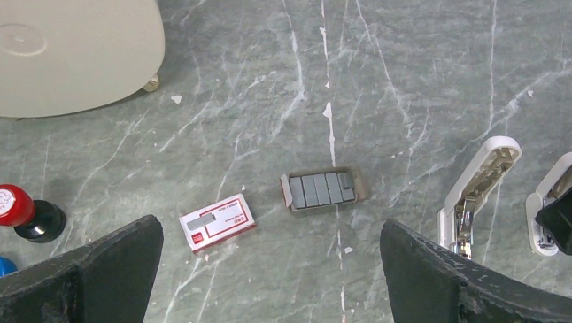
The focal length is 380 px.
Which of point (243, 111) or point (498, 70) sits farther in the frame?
point (498, 70)

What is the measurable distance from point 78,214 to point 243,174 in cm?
17.5

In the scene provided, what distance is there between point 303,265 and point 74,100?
0.961 ft

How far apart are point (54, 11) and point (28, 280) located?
28.5cm

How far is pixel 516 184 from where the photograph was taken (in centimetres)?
43.5

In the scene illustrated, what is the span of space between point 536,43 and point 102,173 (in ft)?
1.878

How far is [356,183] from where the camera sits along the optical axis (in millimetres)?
417

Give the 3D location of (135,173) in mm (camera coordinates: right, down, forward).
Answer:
(-163, 14, 412)

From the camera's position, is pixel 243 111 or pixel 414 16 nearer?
pixel 243 111

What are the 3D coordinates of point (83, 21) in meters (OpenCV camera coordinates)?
(-0.165, -0.114, 0.314)

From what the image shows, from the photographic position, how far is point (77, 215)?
39.0 centimetres

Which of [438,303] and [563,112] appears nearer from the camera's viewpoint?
[438,303]

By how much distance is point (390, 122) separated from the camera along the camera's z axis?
457 mm

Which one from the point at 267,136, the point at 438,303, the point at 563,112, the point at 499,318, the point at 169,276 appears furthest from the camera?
the point at 563,112

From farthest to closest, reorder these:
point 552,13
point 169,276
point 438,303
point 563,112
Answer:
point 552,13, point 563,112, point 169,276, point 438,303

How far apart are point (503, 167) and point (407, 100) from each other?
0.527ft

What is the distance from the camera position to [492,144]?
0.328 m

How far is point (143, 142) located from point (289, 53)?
0.686 ft

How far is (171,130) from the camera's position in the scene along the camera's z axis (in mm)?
435

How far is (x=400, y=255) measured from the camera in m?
0.122

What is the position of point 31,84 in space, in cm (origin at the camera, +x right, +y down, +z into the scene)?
(-24.0, -7.2, 36.0)

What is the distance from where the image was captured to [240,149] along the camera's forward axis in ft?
1.414

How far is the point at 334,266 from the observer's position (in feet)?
1.266
